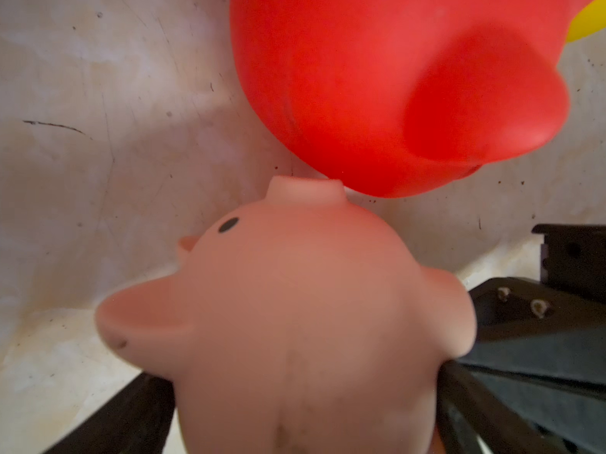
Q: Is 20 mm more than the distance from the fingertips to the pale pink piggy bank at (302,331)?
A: No.
